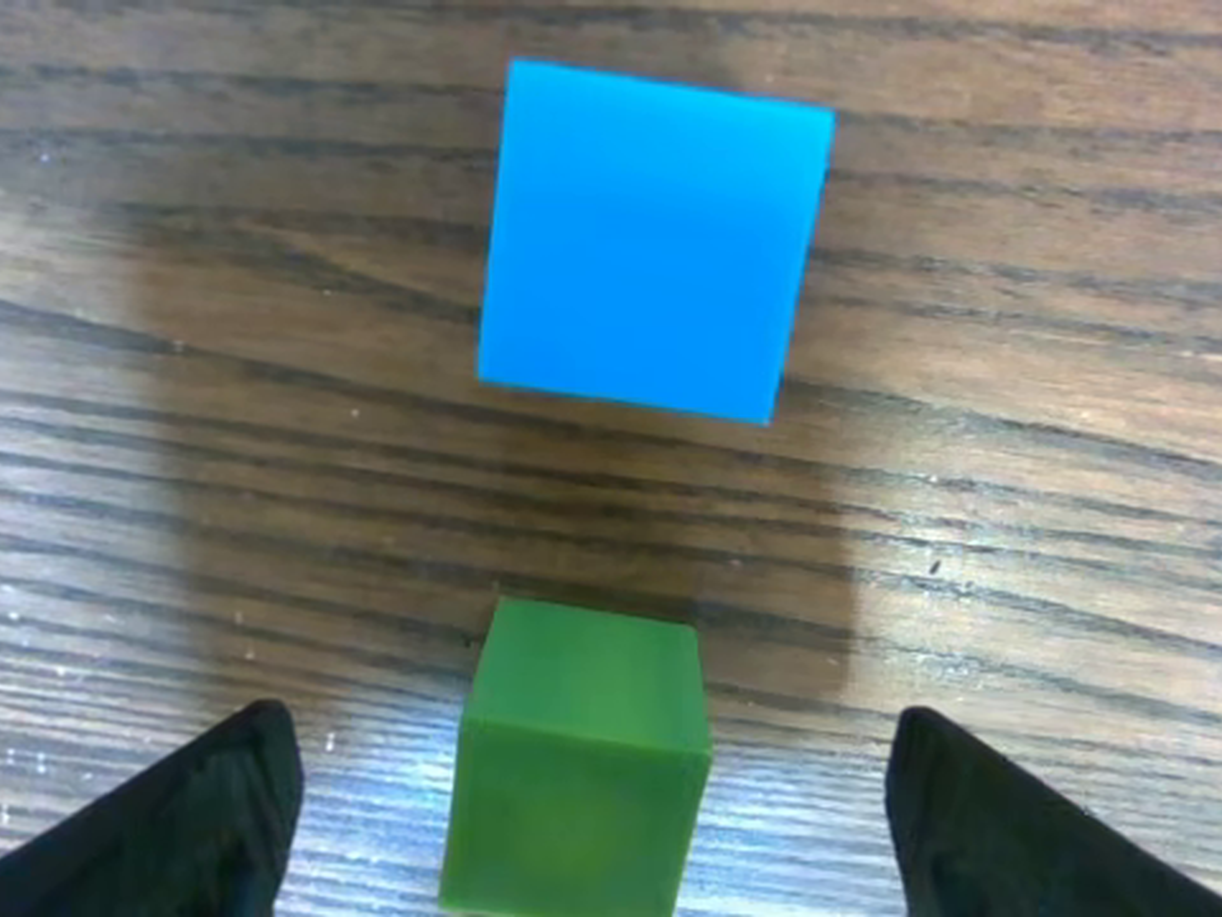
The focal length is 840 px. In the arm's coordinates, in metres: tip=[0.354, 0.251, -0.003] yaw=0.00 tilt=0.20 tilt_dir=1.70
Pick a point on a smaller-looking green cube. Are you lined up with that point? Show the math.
Smaller-looking green cube: pixel (581, 760)
Going straight down, the gripper lands at: (594, 723)
Error right in the image: about 0.000 m
Error up in the image: about 0.005 m (measured in the arm's xy plane; from this camera angle, the point appears below the landing spot)
Image right, in the arm's axes = (cos(yaw), sin(yaw)) = (cos(0.00), sin(0.00)) = (1.000, 0.000)
Image up, in the arm's axes = (-sin(yaw), cos(yaw)) = (0.000, 1.000)
Move = error right * image right + error up * image up = 0.000 * (1.000, 0.000) + 0.005 * (0.000, 1.000) = (0.000, 0.005) m
New position = tip + move = (0.354, 0.251) + (0.000, 0.005) = (0.354, 0.256) m
Length of the move = sqrt(0.000^2 + 0.005^2) = 0.005 m
Lined up (within 0.02 m)? 0.005 < 0.02, so yes
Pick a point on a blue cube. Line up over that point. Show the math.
Blue cube: pixel (655, 235)
Going straight down, the gripper lands at: (594, 723)
Error right in the image: about 0.005 m
Error up in the image: about 0.056 m
Image right, in the arm's axes = (cos(yaw), sin(yaw)) = (cos(0.00), sin(0.00)) = (1.000, 0.000)
Image up, in the arm's axes = (-sin(yaw), cos(yaw)) = (0.000, 1.000)
Move = error right * image right + error up * image up = 0.005 * (1.000, 0.000) + 0.056 * (0.000, 1.000) = (0.005, 0.056) m
New position = tip + move = (0.354, 0.251) + (0.005, 0.056) = (0.359, 0.307) m
Length of the move = sqrt(0.005^2 + 0.056^2) = 0.056 m
Lined up before the move (within 0.02 m)? 0.056 >= 0.02, so no
